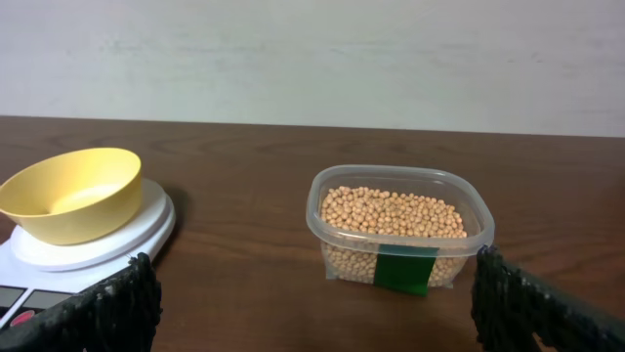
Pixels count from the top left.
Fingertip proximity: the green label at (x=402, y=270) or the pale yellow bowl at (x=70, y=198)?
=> the green label
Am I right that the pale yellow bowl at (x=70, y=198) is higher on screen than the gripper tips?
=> yes
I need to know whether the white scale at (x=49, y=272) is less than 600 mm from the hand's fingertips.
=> yes
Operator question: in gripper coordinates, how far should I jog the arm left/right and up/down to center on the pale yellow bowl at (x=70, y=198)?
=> left 257 mm, down 92 mm
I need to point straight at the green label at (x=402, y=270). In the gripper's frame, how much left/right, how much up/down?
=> right 79 mm, down 115 mm
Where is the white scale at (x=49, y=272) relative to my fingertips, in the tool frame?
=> left 237 mm, down 128 mm, forward 149 mm
